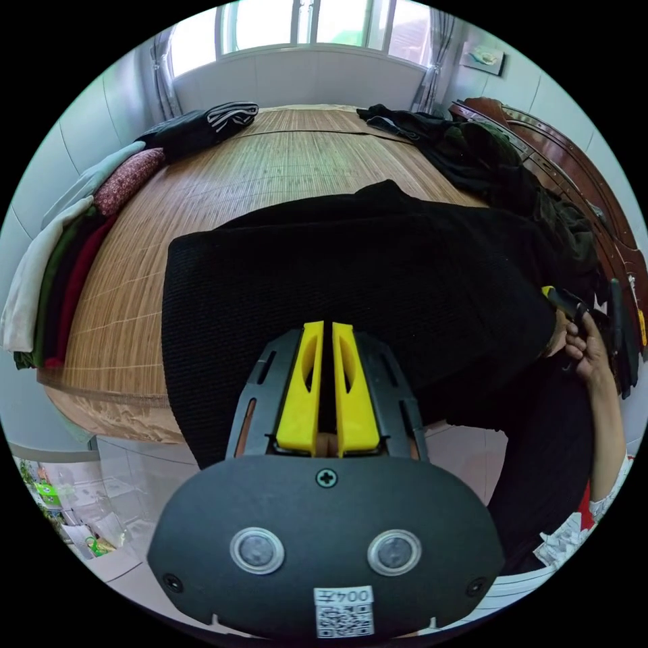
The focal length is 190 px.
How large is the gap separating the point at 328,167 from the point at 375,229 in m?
0.313

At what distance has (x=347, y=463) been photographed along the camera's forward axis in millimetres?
51

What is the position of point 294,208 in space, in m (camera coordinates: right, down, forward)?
(-0.046, -0.177, 0.242)

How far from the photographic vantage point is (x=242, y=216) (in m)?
0.238

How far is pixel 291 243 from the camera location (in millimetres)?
210

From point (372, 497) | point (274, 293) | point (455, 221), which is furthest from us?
point (455, 221)

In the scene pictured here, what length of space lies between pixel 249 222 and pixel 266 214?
0.086 feet

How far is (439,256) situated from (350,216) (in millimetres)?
139

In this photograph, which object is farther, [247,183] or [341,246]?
[247,183]

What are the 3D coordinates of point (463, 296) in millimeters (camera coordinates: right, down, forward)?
(179, -45, 211)

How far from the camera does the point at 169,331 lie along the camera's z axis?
16.9cm

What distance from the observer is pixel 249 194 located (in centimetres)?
31.4

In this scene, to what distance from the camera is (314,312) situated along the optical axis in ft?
0.618

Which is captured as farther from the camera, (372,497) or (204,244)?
(204,244)

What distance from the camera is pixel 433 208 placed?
27.9cm

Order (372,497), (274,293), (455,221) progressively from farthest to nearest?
(455,221), (274,293), (372,497)

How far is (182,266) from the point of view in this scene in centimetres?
19.3

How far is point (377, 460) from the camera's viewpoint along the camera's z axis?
51 millimetres

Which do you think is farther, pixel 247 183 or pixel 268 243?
pixel 247 183

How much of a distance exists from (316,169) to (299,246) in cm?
32.6

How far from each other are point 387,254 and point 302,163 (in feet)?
1.269

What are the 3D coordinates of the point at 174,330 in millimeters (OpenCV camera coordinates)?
(-165, 0, 169)

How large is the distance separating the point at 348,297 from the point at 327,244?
0.245ft
